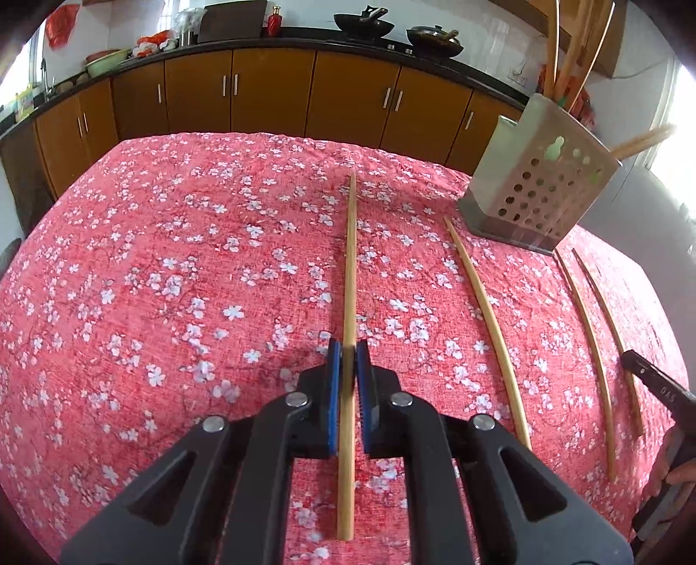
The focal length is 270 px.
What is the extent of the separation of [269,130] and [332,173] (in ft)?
3.80

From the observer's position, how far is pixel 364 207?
21.6 cm

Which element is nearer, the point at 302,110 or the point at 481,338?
the point at 481,338

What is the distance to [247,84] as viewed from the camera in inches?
35.97

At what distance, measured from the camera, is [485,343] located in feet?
0.50

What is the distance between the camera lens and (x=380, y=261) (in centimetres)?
17.8

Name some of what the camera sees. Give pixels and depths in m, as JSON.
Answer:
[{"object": "chopstick", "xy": [350, 278], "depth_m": 0.160}, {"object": "tabletop", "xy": [152, 261], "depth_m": 0.142}, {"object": "perforated metal utensil holder", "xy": [544, 191], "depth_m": 0.181}]

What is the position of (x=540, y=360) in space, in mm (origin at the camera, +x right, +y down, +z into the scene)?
(139, 55, 150)

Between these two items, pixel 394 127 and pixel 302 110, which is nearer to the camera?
pixel 302 110

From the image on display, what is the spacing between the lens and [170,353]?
11.1 cm

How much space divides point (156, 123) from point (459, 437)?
1652 mm

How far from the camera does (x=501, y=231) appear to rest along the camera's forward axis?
224 millimetres

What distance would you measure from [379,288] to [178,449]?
0.14 meters

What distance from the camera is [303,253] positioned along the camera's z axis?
171mm

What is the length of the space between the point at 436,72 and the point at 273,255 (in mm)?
1294

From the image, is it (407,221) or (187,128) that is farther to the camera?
(187,128)

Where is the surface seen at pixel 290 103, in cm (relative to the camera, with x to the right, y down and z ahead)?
(-26.3, -84.2, 102.4)

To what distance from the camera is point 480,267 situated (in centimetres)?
19.8
